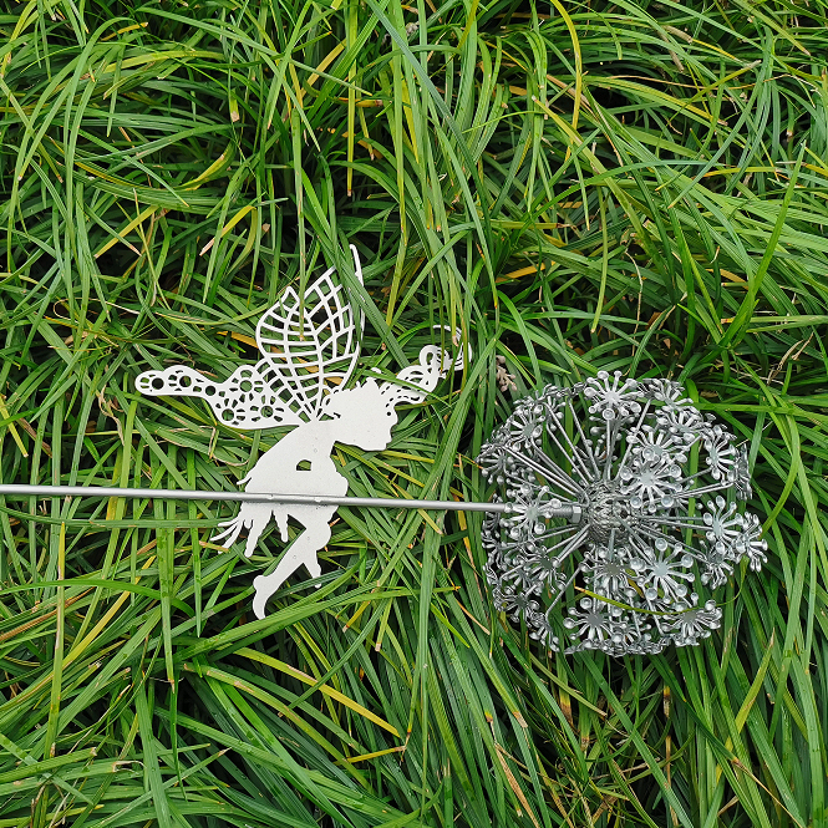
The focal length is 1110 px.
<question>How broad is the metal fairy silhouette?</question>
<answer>14.4 cm</answer>
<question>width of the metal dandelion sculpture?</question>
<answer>14.4 cm</answer>
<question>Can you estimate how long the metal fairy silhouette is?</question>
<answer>21.3 cm</answer>
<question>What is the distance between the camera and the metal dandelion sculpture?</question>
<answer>56.8 cm</answer>
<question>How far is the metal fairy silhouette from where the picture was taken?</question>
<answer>62.8 cm</answer>
